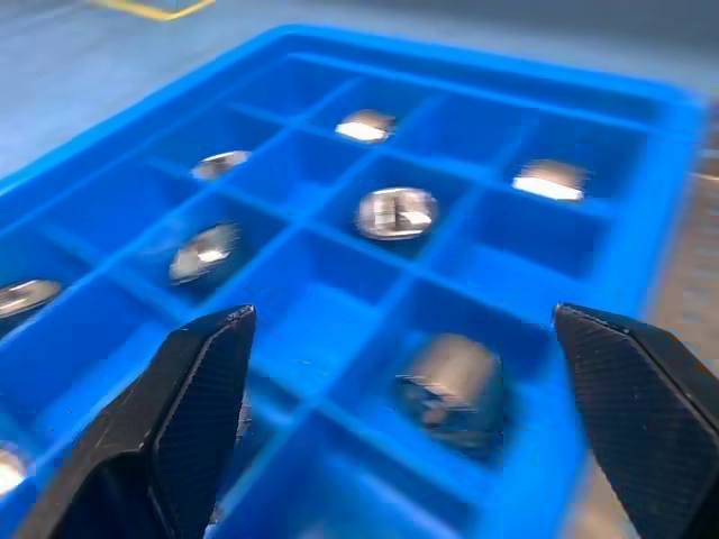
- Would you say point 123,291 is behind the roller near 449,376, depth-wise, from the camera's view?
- Yes.
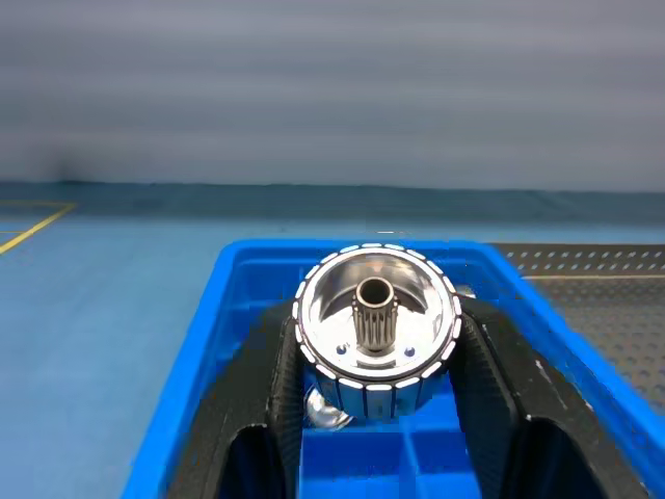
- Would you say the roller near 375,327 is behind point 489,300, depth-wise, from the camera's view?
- No.
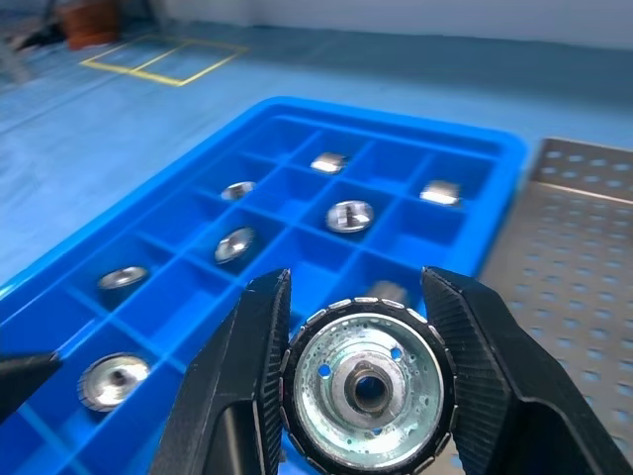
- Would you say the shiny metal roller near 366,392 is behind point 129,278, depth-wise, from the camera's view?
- No.
